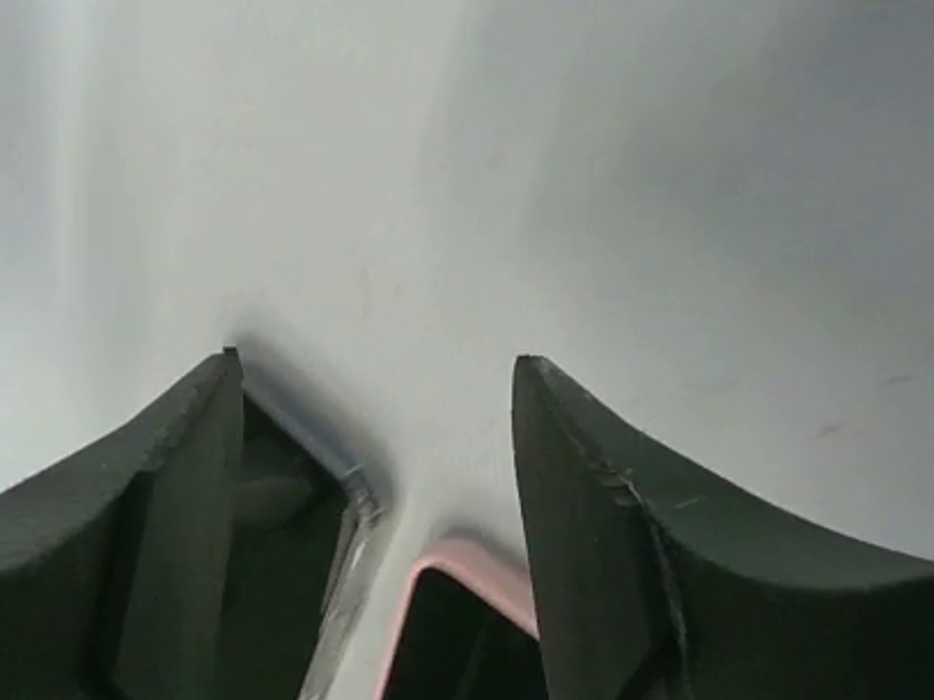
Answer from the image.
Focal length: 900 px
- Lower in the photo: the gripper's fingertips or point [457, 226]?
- The gripper's fingertips are lower in the photo.
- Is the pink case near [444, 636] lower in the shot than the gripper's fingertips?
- Yes.
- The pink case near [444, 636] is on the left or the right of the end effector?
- Should be right.
